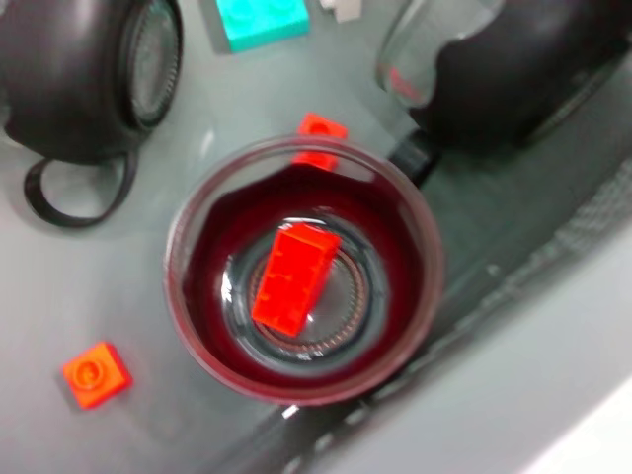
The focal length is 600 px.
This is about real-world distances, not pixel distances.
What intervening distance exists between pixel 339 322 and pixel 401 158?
5.8 cm

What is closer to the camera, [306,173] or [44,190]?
[306,173]

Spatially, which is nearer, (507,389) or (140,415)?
(507,389)

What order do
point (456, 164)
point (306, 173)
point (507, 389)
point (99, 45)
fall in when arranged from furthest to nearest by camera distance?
point (456, 164), point (306, 173), point (99, 45), point (507, 389)

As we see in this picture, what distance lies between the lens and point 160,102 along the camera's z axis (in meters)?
0.201

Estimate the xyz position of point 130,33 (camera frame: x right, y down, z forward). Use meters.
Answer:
(-0.051, -0.059, 0.173)

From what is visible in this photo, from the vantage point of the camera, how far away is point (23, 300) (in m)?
0.209

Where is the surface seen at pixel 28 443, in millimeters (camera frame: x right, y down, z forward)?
(-92, 66, 198)

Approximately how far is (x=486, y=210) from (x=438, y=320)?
0.043 m

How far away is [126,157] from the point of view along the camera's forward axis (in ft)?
0.662

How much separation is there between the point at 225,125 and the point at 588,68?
0.122 m

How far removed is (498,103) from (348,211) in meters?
0.057

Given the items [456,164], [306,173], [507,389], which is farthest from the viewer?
[456,164]

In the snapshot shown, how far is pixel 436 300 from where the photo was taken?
0.165m

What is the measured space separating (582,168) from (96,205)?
17.4 cm

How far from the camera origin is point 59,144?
0.179 meters

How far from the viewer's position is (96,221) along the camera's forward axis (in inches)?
8.37

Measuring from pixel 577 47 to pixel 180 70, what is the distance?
0.410 feet

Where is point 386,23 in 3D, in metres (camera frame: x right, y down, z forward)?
(0.030, -0.084, 0.233)

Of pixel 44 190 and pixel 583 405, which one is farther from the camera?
pixel 44 190

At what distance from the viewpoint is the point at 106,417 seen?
0.199 meters

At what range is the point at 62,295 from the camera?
0.210 m

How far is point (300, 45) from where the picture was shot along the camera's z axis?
23.2cm
